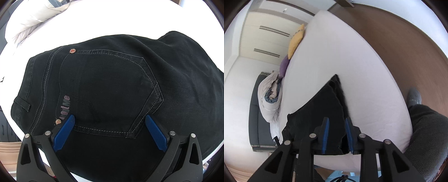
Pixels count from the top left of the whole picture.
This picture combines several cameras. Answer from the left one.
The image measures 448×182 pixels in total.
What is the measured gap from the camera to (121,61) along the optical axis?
89 millimetres

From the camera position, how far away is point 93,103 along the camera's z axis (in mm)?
85

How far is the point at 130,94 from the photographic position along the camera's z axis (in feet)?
0.274

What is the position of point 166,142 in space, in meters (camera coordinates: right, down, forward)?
(0.037, 0.033, 0.040)

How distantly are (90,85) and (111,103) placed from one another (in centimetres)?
2.8

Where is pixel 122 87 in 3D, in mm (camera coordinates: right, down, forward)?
(11, -5, 84)

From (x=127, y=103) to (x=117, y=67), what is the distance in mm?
38

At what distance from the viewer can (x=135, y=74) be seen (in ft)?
0.278

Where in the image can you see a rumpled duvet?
(32, 18)

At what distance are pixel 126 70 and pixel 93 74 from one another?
0.110ft

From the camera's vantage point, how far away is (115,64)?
88 mm

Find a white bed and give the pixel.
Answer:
(98, 21)

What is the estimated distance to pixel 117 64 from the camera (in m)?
0.087

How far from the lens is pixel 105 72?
0.284 ft

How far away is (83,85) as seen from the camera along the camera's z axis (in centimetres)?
8.6
